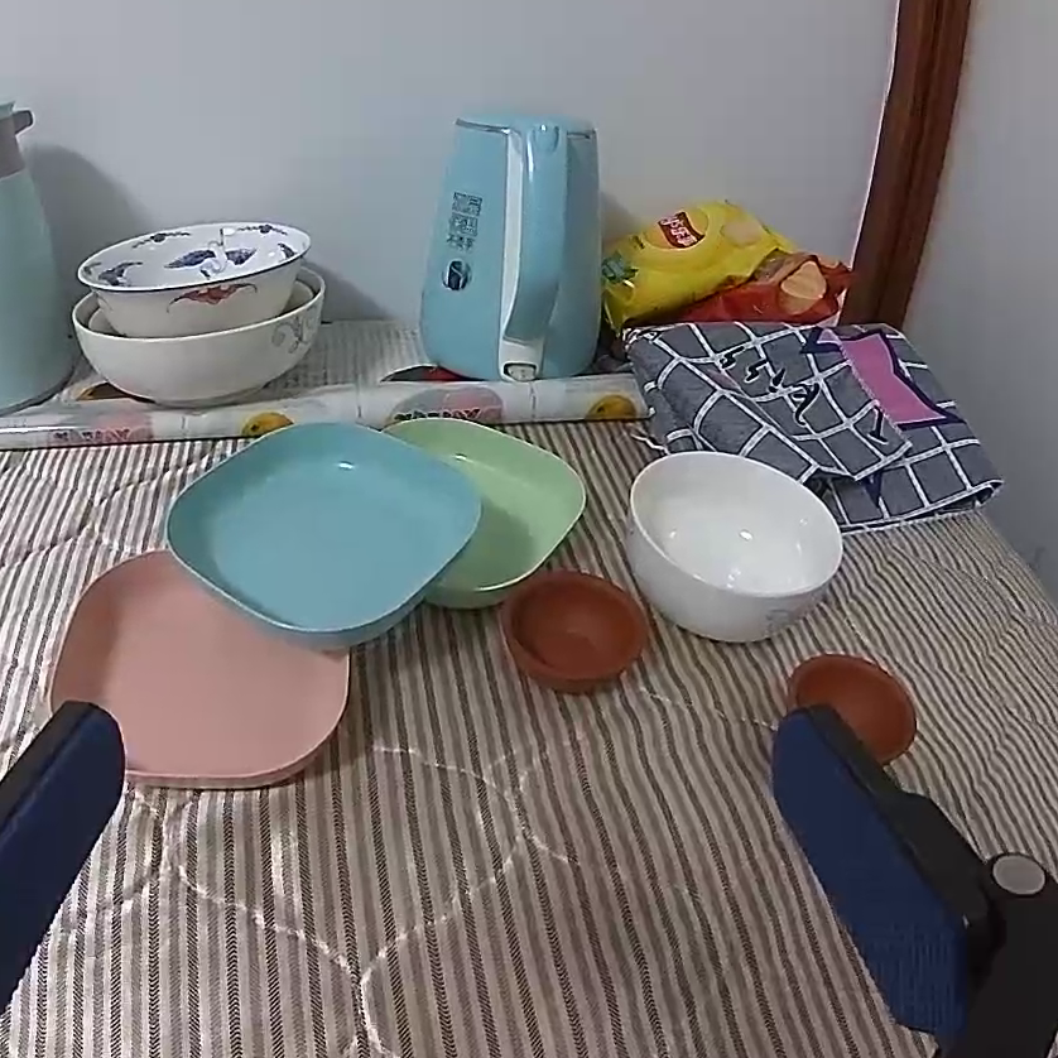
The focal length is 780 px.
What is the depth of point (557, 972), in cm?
25.8
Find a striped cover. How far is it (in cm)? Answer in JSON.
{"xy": [522, 976], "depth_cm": 25.7}
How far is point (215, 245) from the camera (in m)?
0.620
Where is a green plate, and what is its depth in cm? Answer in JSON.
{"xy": [535, 496], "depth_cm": 47.9}
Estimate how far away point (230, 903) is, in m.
0.273
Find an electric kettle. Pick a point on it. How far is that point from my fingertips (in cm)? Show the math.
Where the fingertips would meet: pixel (449, 690), depth ≈ 13.1 cm
Electric kettle: pixel (514, 263), depth ≈ 52.6 cm
Forward = object depth - fingertip depth = 52.6 - 13.1 = 39.5 cm
Right of the fingertips ≈ 4.5 cm
Down from the fingertips ≈ -19.2 cm
Total distance = √(forward² + right² + down²) = √(39.5² + 4.5² + (-19.2)²) = 44.1 cm
